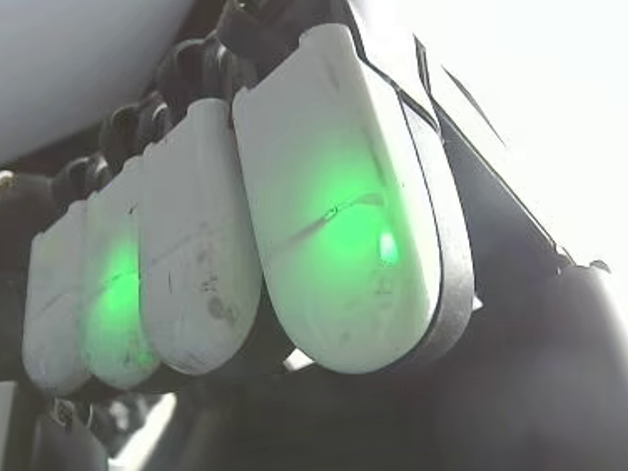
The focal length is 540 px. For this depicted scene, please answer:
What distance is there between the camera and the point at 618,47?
1.586ft

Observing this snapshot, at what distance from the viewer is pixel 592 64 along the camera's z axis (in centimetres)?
50.1

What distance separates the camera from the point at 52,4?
40.1cm

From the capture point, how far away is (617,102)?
1.653ft

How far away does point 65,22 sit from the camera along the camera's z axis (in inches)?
17.25

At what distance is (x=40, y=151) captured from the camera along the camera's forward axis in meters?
0.683
